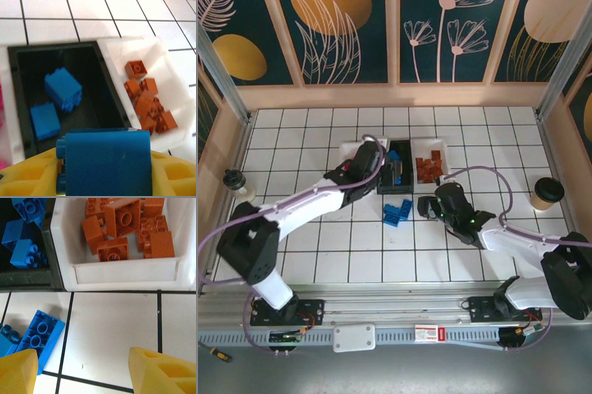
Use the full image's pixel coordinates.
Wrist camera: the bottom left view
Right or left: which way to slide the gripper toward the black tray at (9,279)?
Left.
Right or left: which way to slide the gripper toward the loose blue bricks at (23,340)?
Left.
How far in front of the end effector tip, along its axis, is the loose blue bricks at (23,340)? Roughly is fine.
~72 millimeters.
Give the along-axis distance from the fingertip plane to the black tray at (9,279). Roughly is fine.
~115 millimeters.
